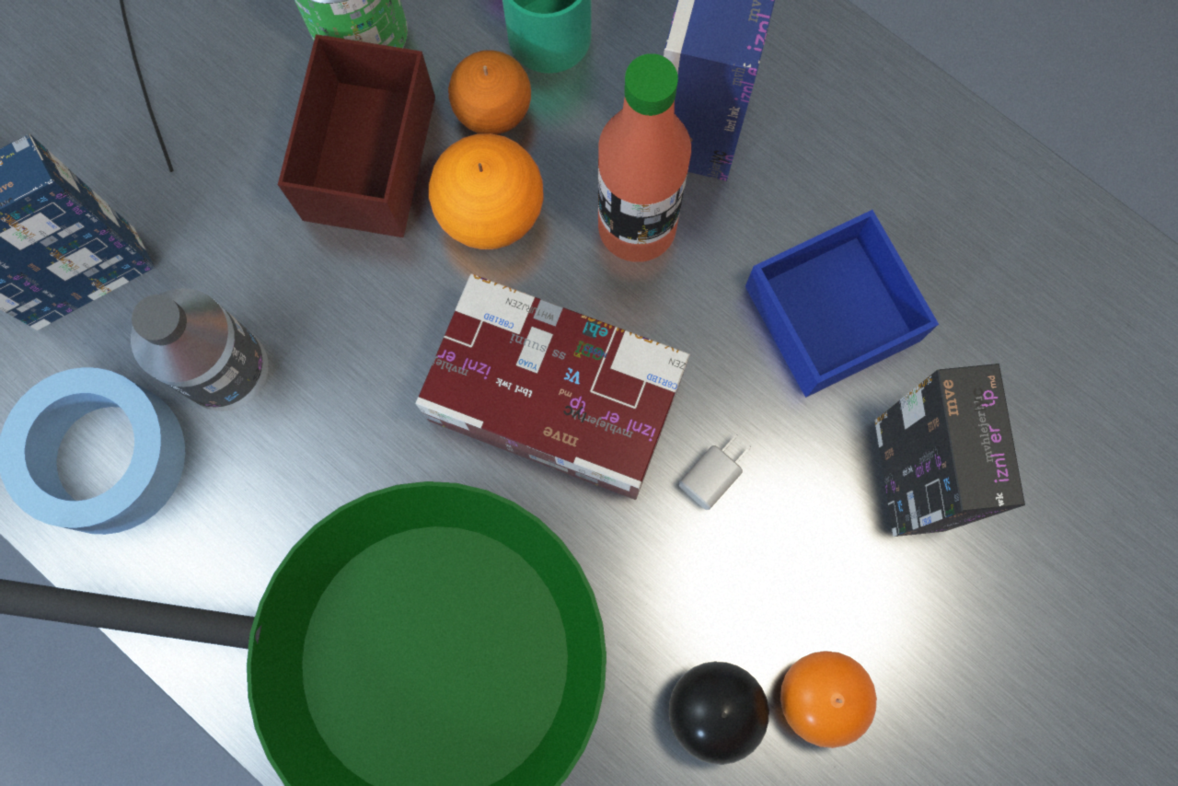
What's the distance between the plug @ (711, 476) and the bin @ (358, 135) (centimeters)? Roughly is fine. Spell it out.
thirty-eight centimetres
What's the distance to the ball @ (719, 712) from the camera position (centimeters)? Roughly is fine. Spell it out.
seventy-three centimetres
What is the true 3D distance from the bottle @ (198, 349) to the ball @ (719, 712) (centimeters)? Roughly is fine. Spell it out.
forty-one centimetres
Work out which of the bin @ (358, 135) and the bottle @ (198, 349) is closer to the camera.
the bottle
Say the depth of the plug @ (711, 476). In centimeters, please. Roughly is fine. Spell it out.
eighty centimetres
